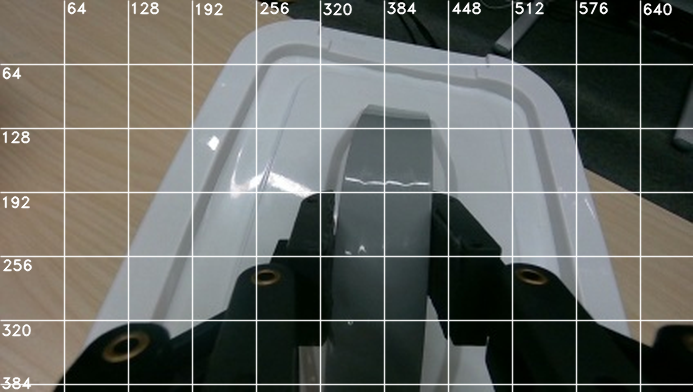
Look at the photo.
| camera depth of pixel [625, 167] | 121.4 centimeters |
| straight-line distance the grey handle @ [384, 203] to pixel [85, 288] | 23.3 centimeters |
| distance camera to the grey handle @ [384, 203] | 9.5 centimeters |
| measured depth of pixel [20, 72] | 31.9 centimeters |
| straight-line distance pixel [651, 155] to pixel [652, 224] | 126.5 centimeters |
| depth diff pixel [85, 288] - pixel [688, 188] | -96.3 centimeters |
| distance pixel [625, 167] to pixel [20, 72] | 154.6 centimeters |
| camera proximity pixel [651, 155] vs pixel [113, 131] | pixel [113, 131] |
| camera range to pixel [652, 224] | 31.0 centimeters |
